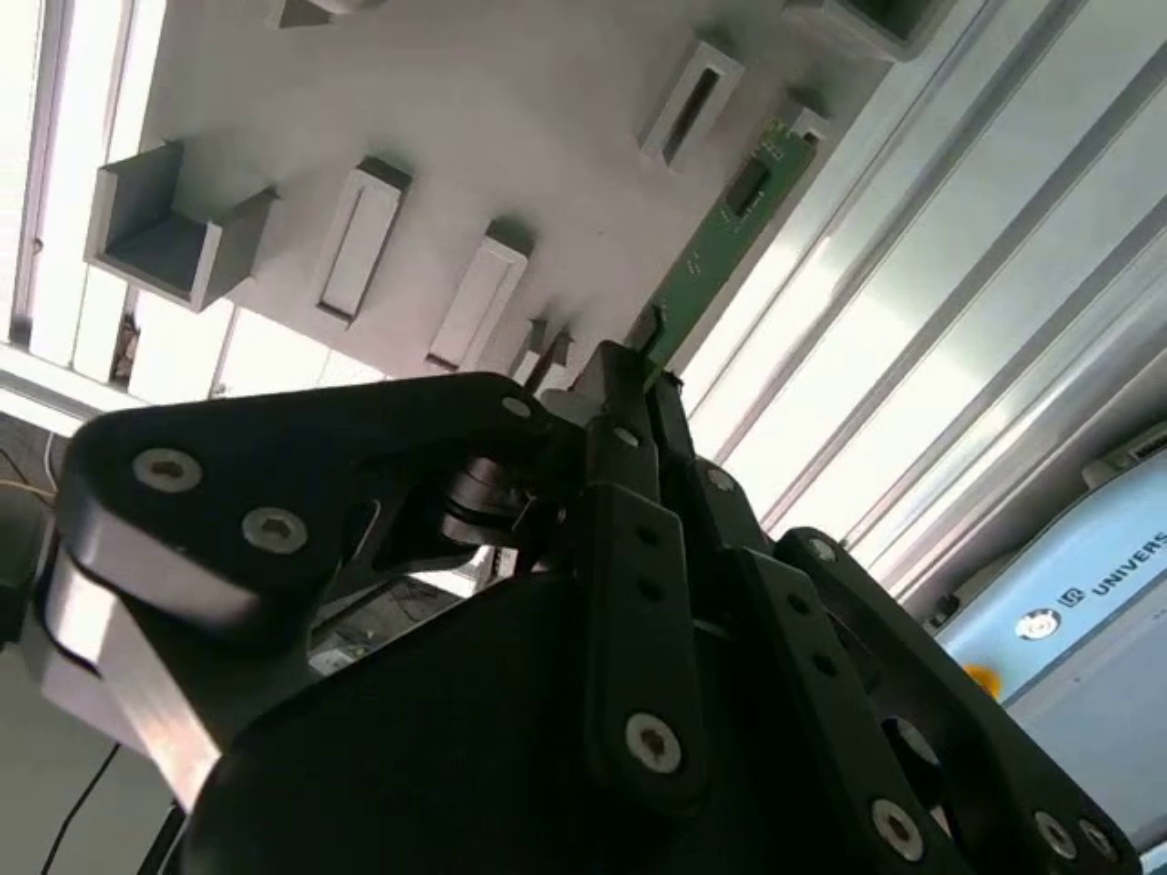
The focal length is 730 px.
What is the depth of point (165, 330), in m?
0.288
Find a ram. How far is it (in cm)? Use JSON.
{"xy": [730, 226], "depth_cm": 15.6}
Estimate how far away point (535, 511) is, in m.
0.116
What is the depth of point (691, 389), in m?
0.294
